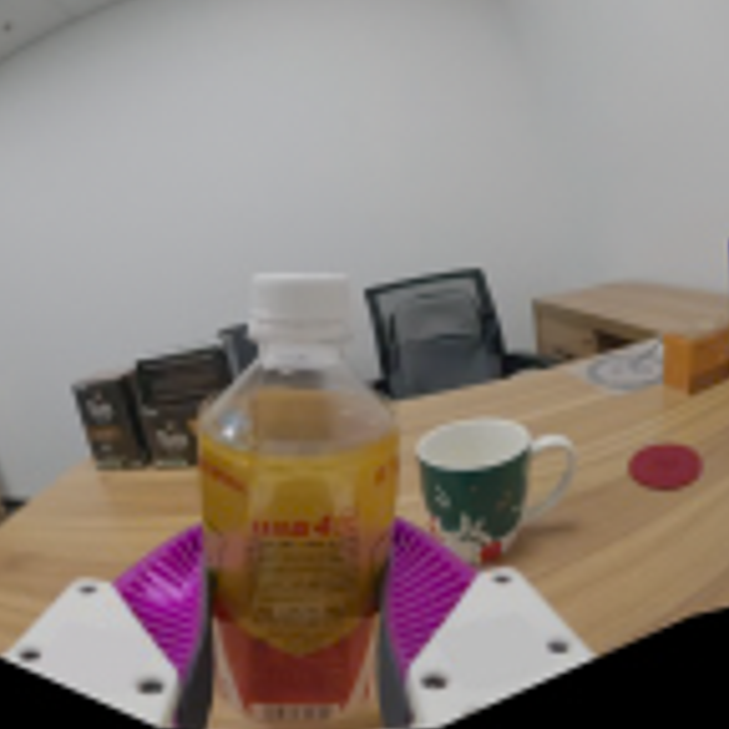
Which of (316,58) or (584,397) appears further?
(316,58)

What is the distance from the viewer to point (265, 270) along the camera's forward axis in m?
1.678

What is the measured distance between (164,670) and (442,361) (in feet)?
4.031

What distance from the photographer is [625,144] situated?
1.219 meters

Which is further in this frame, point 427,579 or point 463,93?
point 463,93

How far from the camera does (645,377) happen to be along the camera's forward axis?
0.592 m

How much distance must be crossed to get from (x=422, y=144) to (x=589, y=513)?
164.1 cm

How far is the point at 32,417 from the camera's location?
5.608 ft

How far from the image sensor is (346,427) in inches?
3.89

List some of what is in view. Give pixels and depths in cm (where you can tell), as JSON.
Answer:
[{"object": "red coaster", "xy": [665, 463], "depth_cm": 35.6}, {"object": "wooden table", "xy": [696, 488]}, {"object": "clear plastic bottle", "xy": [296, 463]}, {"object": "white mug", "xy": [483, 473], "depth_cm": 27.9}]

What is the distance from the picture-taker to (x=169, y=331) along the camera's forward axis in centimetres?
169.2

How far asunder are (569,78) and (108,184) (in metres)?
1.976

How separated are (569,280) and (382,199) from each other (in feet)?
2.965

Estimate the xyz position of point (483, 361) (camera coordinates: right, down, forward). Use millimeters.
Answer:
(359, -5, 1297)

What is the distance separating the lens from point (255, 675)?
0.344 ft

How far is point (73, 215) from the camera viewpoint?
5.039ft

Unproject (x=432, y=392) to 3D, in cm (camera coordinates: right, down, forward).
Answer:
(19.7, 8.0, 125.8)

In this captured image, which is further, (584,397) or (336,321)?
(584,397)
